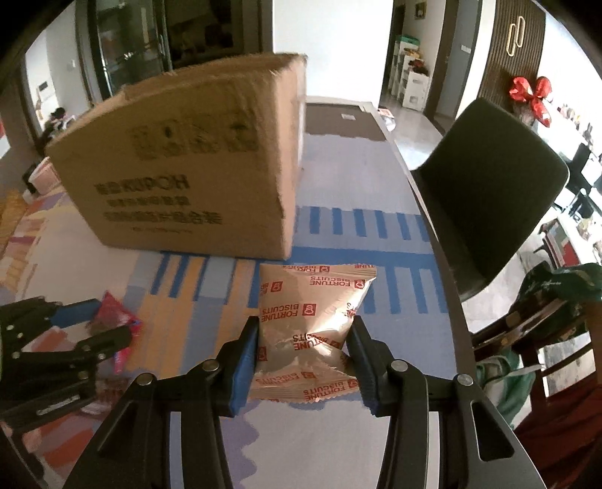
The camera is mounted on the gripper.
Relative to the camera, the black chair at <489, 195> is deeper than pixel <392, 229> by 17.5 cm.
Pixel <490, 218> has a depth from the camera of 40.8 cm.
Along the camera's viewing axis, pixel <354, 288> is 10.7 cm out.
